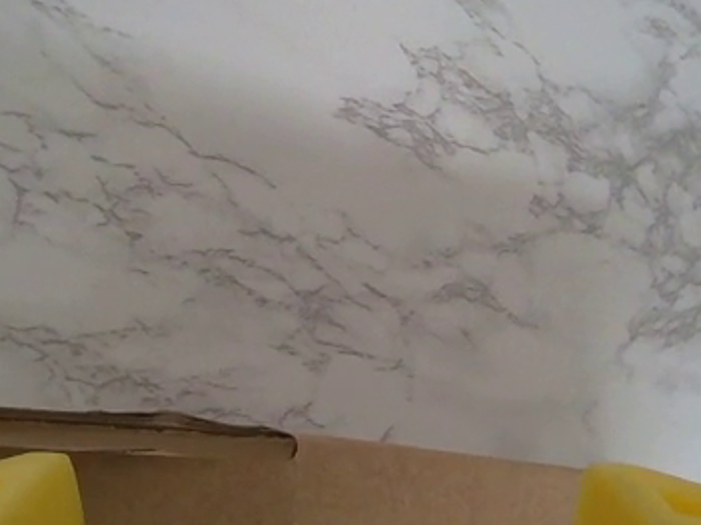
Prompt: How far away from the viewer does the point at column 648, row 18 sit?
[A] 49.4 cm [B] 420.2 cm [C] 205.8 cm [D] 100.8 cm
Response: A

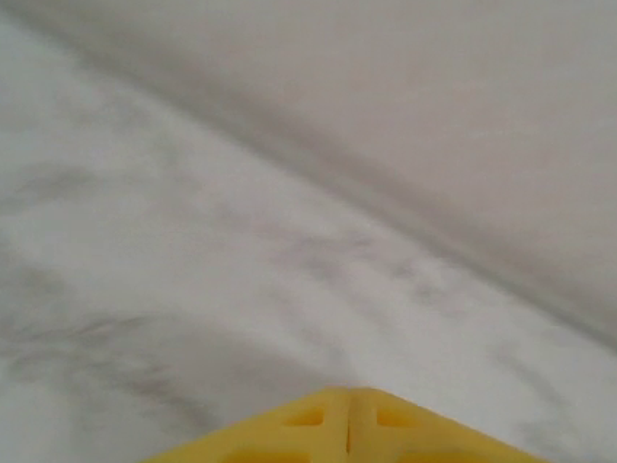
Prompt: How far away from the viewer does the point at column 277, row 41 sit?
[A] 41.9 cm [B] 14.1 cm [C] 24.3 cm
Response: A

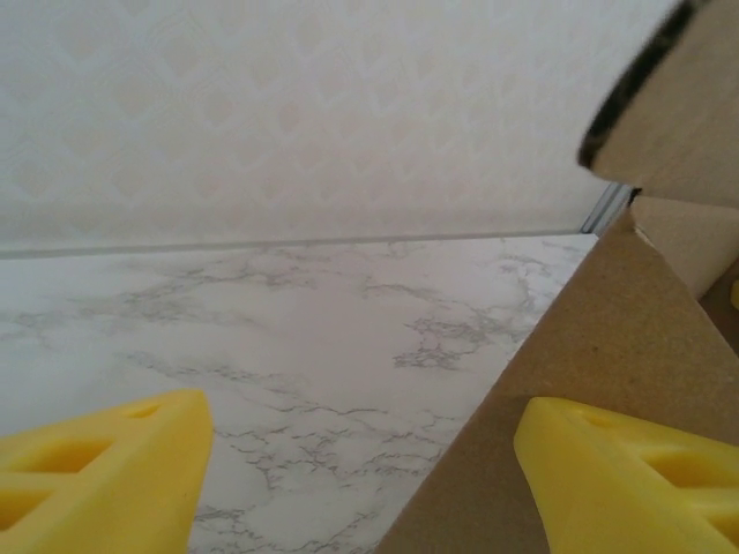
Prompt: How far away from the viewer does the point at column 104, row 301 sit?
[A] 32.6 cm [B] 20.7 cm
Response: A

